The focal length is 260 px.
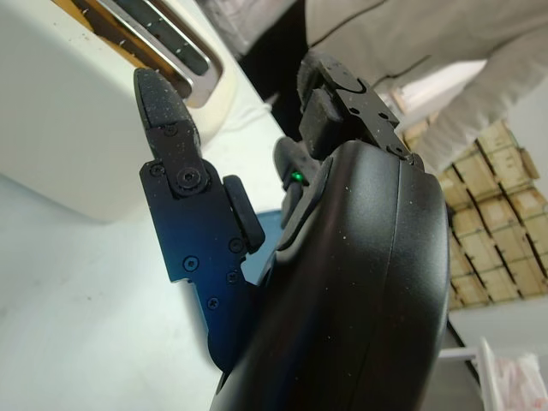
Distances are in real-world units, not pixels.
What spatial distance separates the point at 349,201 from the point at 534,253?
384.8 centimetres

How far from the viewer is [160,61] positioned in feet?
0.561

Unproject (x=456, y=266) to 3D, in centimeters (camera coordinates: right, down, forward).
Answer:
(231.8, 78.6, 313.2)

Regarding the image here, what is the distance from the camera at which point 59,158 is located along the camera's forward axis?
0.174 metres

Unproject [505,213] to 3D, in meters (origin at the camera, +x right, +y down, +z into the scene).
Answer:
(2.582, 0.122, 2.750)

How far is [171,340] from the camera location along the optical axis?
240mm

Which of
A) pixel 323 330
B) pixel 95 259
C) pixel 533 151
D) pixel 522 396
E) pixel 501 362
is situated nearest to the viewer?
pixel 323 330

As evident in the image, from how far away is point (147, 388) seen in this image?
21.0 cm

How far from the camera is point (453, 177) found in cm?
298.5

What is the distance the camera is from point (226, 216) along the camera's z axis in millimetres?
73

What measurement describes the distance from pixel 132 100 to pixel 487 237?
378.6 centimetres

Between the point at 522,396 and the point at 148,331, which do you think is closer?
the point at 148,331

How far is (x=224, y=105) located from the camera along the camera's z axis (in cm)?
19.1

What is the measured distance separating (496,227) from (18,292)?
3.790 meters

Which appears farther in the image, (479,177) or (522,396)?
(479,177)

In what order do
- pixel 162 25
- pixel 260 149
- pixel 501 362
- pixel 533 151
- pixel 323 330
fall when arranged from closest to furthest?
1. pixel 323 330
2. pixel 162 25
3. pixel 260 149
4. pixel 501 362
5. pixel 533 151

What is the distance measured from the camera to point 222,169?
0.406 m

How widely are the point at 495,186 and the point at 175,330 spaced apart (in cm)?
360.4

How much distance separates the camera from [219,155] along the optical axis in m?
0.418

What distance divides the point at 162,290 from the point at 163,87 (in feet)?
0.720

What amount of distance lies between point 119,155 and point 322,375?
0.173 metres

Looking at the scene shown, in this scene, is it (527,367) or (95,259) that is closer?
(95,259)

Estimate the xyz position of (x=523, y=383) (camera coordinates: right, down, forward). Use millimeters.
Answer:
(1139, 802, 1080)
